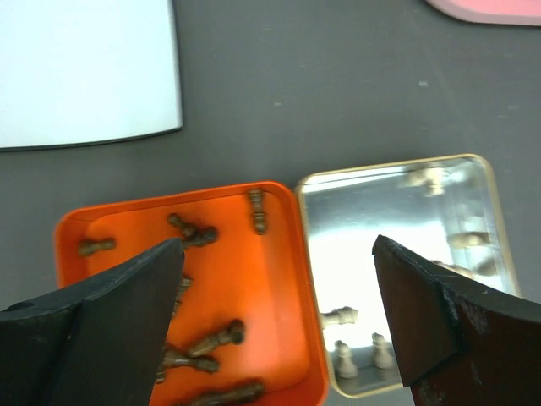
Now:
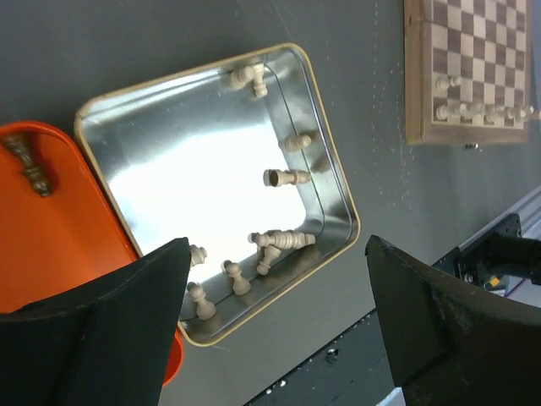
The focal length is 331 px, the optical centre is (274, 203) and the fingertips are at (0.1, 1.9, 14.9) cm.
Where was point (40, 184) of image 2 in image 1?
[260, 225]
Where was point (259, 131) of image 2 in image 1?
[428, 224]
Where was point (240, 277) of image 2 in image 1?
[385, 351]
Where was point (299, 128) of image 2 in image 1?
[469, 228]
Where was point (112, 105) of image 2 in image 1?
[319, 181]
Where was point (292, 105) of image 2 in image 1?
[465, 206]
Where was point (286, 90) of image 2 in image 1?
[461, 193]
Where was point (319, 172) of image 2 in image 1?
[485, 274]
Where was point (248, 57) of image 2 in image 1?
[430, 161]
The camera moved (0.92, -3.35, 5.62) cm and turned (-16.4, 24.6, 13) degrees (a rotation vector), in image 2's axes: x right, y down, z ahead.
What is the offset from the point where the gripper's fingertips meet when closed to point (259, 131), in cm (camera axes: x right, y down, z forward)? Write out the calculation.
Match in image 1: (428, 224)
Lens distortion: small
Without the rotation = (428, 224) rotated by (16.4, -24.6, -13) degrees = (269, 112)
Parallax in y = 112 − 131 = -19 px
Pixels from centre = 112 − 203 = -91 px
Depth = (focal length × move down − pixels from centre × move ahead) ÷ parallax = (331 × (-3.35) − (-91) × 5.62) ÷ (-19) = (-1108.85 − (-511.42)) ÷ (-19) = -597.43 ÷ (-19) = 31.4 cm
Right of the camera = (x − centre x) × depth ÷ focal length = (259 − 274) × 31.4 ÷ 331 = -1.4 cm
Down from the camera = (y − centre y) × depth ÷ focal length = (131 − 203) × 31.4 ÷ 331 = -6.8 cm
Offset = (right, down, depth) − fingertips = (-1.4, -6.8, 31.4) − (0.1, 1.9, 14.9) = (-1.5, -8.7, 16.5) cm
Between the fingers? no
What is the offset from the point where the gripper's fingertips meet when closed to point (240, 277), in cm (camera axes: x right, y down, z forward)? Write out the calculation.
Match in image 1: (385, 351)
Lens distortion: small
Without the rotation = (385, 351) rotated by (16.4, -24.6, -13) degrees = (253, 233)
Parallax in y = 233 − 277 = -44 px
Pixels from centre = 233 − 203 = 30 px
Depth = (focal length × move down − pixels from centre × move ahead) ÷ parallax = (331 × (-3.35) − 30 × 5.62) ÷ (-44) = (-1108.85 − 168.6) ÷ (-44) = -1277.45 ÷ (-44) = 29.0 cm
Right of the camera = (x − centre x) × depth ÷ focal length = (240 − 274) × 29.0 ÷ 331 = -3.0 cm
Down from the camera = (y − centre y) × depth ÷ focal length = (277 − 203) × 29.0 ÷ 331 = 6.5 cm
Offset = (right, down, depth) − fingertips = (-3.0, 6.5, 29.0) − (0.1, 1.9, 14.9) = (-3.1, 4.6, 14.1) cm
Between the fingers? no
